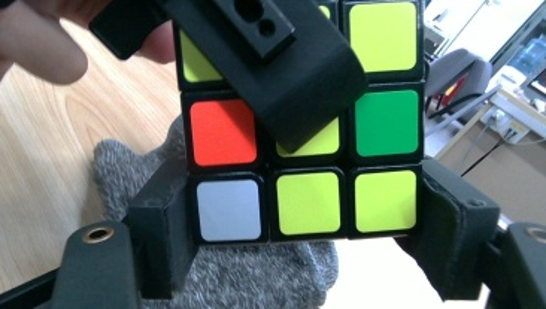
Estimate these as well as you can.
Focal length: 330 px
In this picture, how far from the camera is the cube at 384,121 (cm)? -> 7.5
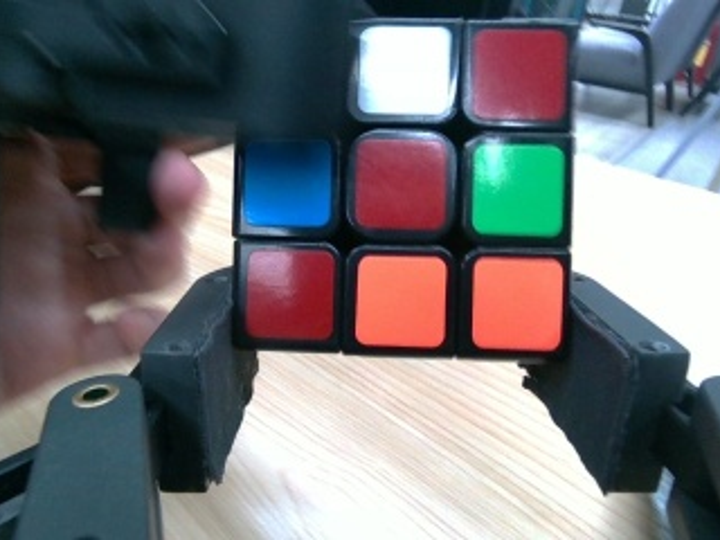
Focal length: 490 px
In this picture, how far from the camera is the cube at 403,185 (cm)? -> 8.1
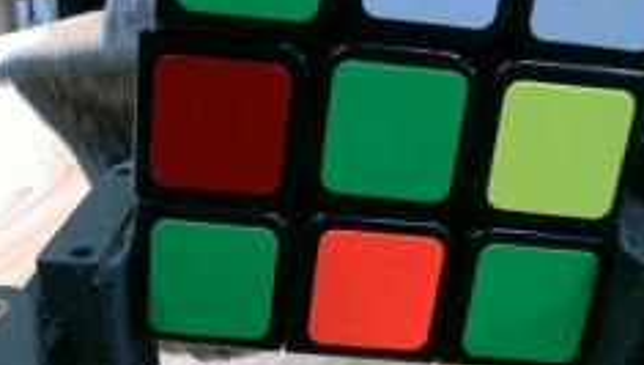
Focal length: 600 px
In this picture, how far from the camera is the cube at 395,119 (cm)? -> 7.5
